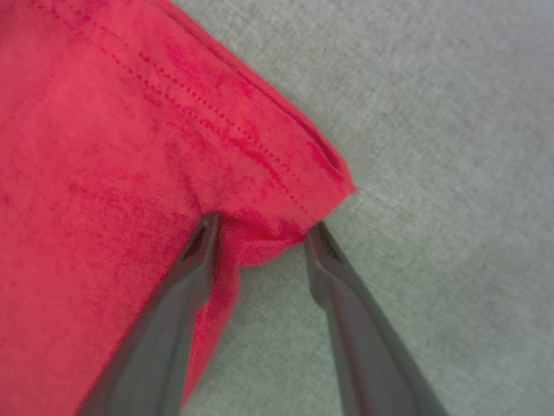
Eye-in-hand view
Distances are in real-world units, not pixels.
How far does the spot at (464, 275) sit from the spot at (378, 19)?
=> About 8.3cm
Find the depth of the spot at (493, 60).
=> About 8.3cm
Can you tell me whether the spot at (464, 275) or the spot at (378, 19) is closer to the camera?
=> The spot at (378, 19)
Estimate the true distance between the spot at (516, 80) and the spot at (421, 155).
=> About 3.7cm
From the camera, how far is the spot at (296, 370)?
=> About 9.2cm
